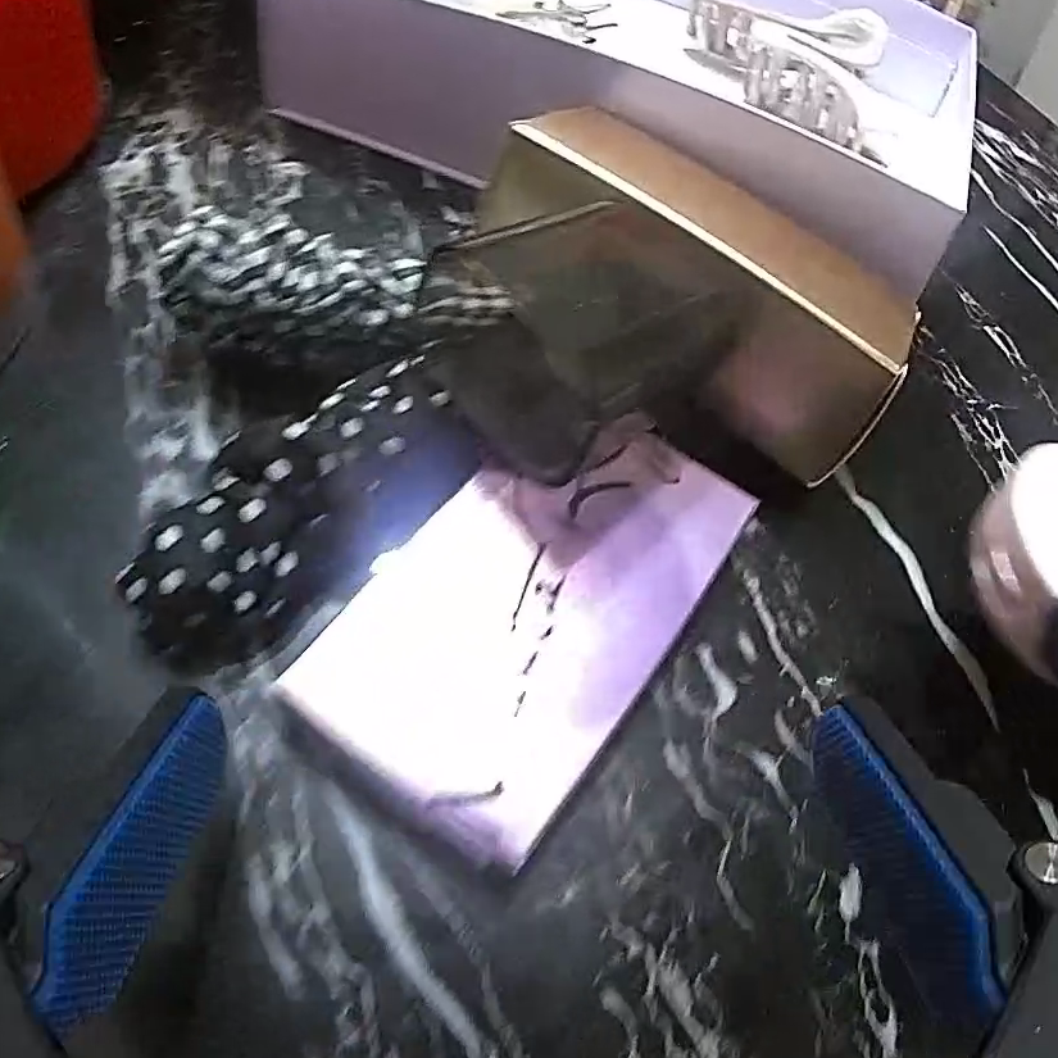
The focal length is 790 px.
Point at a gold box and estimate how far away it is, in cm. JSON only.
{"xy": [722, 277], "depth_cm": 15.7}
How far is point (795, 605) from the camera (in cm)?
16.2
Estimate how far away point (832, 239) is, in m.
0.186
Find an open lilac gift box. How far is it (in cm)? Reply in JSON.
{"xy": [645, 123], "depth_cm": 19.1}
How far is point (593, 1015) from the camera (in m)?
0.110
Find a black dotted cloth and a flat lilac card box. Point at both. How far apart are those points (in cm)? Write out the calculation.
Black dotted cloth: at (248, 534), depth ≈ 13.5 cm
Flat lilac card box: at (517, 636), depth ≈ 13.3 cm
Gap in the image plane ≈ 5.1 cm
Depth gap = 13.5 - 13.3 = 0.2 cm
Distance = √(gap in the image plane² + depth gap²) = √(5.1² + 0.2²) = 5.1 cm
